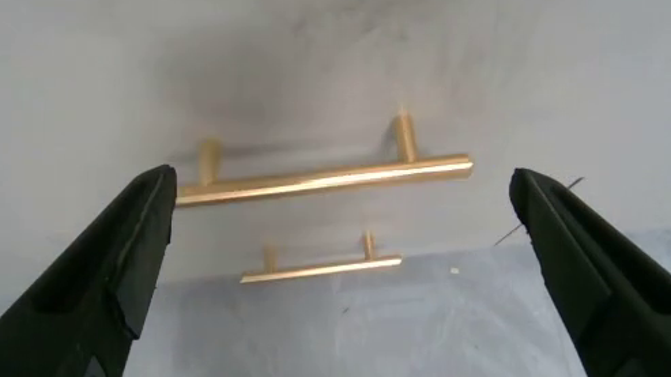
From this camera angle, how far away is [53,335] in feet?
0.235

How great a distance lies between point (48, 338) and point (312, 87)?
7.58 inches

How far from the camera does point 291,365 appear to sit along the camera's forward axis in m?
0.615

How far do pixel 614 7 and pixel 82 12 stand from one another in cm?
24.7

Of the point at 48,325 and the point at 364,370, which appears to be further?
the point at 364,370

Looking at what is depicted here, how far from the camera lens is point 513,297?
2.079ft

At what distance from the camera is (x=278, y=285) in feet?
2.121

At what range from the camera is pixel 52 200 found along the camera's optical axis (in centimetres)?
30.8

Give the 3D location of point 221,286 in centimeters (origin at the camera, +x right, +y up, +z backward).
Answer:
(-16.7, -14.2, -63.7)

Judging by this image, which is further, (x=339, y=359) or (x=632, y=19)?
(x=339, y=359)

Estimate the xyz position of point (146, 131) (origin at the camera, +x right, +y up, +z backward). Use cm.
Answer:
(-10.8, 3.3, -24.8)

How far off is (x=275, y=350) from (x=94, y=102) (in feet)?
1.604

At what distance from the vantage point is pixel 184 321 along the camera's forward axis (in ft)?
2.081

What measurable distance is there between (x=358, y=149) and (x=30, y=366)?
259 millimetres

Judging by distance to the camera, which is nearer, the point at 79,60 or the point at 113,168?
the point at 79,60

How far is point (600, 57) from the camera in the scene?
0.269 m

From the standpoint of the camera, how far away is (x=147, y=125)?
0.244 metres

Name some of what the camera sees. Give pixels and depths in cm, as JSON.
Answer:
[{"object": "handle", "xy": [323, 181], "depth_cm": 25.9}]
